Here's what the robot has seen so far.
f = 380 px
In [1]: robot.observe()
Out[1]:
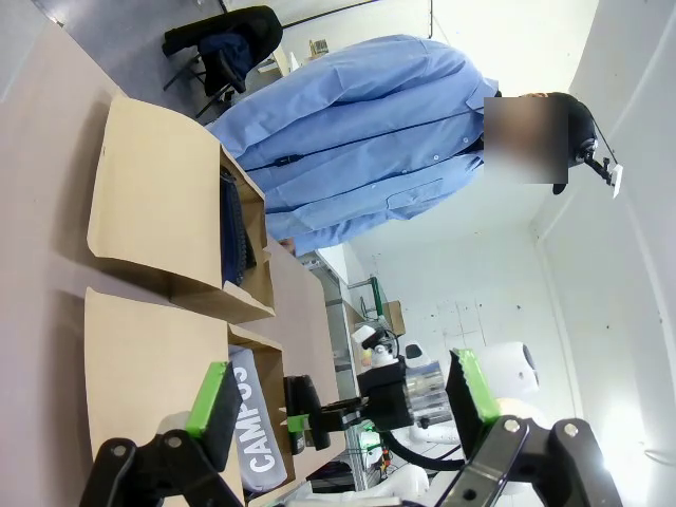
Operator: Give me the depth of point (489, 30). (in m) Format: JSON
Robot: {"estimate_m": 2.53}
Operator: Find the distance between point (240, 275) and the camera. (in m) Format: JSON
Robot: {"estimate_m": 0.59}
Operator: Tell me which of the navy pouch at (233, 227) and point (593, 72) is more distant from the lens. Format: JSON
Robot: {"estimate": "point (593, 72)"}
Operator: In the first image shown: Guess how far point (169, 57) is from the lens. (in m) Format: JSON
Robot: {"estimate_m": 1.98}
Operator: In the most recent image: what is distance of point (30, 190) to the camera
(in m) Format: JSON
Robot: {"estimate_m": 0.28}
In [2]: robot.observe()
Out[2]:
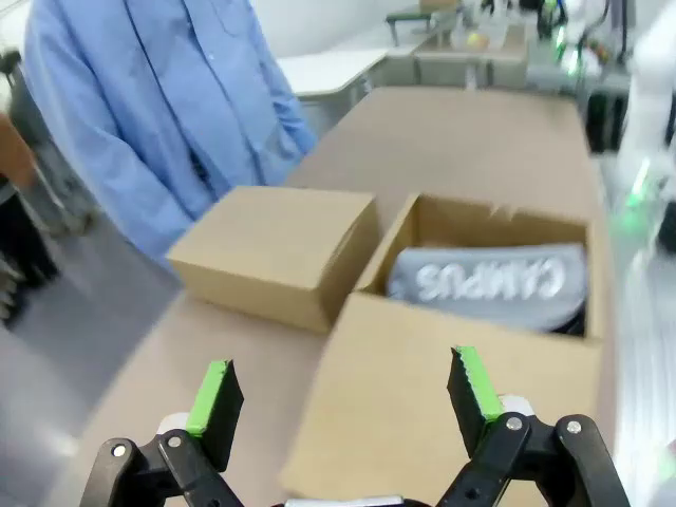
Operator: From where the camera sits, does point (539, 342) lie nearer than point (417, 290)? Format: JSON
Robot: {"estimate": true}
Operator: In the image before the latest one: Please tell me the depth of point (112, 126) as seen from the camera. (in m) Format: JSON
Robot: {"estimate_m": 0.36}
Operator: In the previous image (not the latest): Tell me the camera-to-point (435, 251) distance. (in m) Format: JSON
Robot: {"estimate_m": 4.19}
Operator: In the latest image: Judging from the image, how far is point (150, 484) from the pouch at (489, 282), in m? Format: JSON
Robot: {"estimate_m": 0.35}
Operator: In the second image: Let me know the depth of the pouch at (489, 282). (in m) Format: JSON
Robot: {"estimate_m": 0.37}
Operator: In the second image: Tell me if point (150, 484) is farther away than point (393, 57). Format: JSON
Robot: {"estimate": false}
